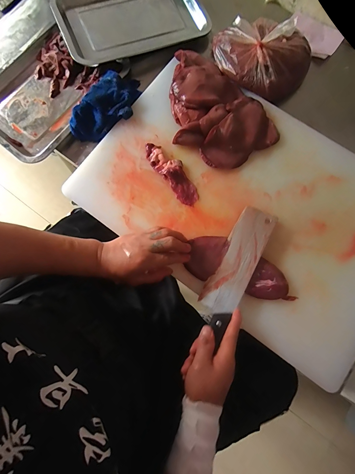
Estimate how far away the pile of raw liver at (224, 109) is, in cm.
49.7
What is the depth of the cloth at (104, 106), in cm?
49.8
